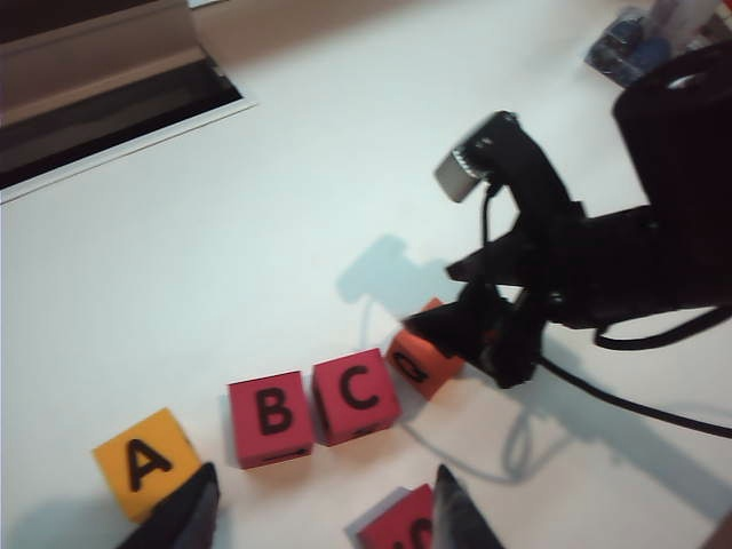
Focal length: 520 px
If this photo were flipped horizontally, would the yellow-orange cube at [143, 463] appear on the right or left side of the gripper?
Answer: right
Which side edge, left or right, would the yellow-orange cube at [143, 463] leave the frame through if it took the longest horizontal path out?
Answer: right
